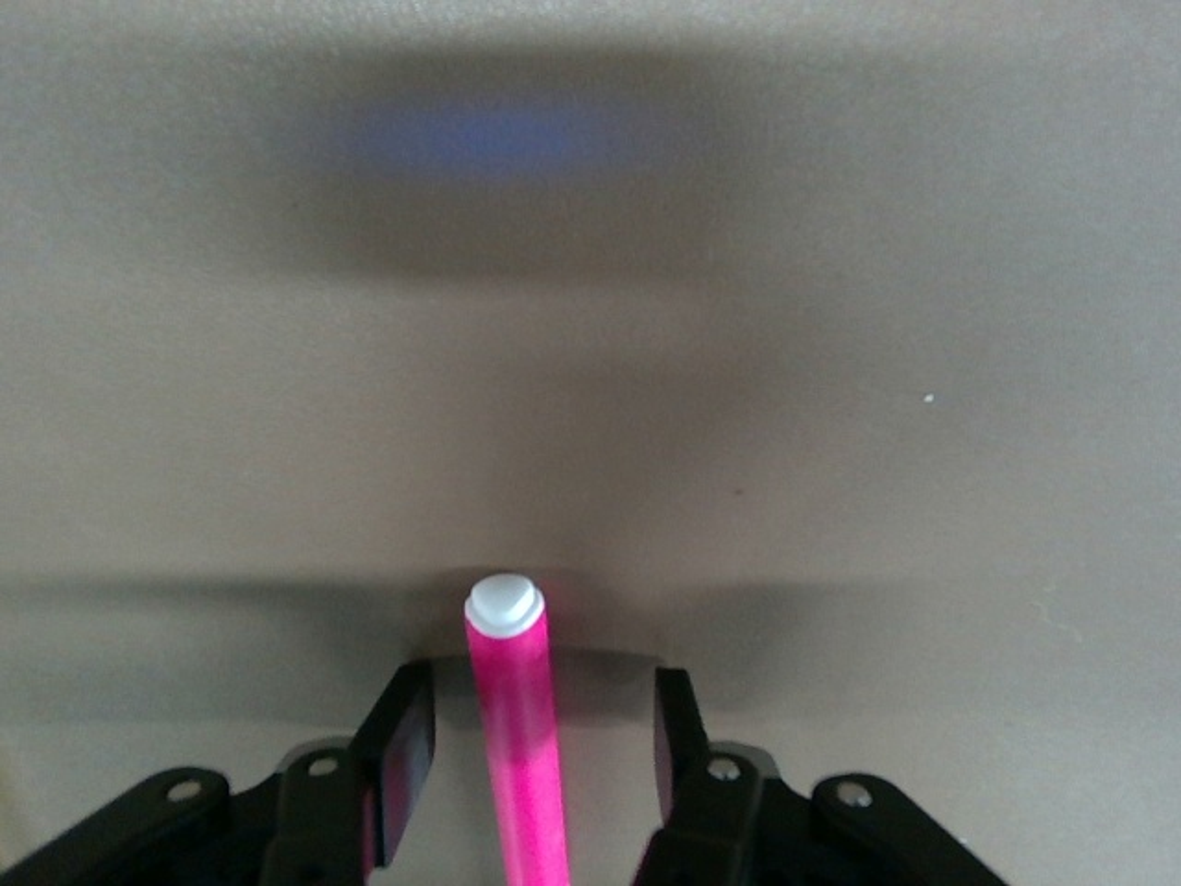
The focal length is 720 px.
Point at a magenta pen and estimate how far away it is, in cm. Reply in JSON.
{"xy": [512, 730], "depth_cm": 14.7}
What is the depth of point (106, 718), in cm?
15.5
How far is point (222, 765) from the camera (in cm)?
16.3
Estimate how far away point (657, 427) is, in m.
0.131
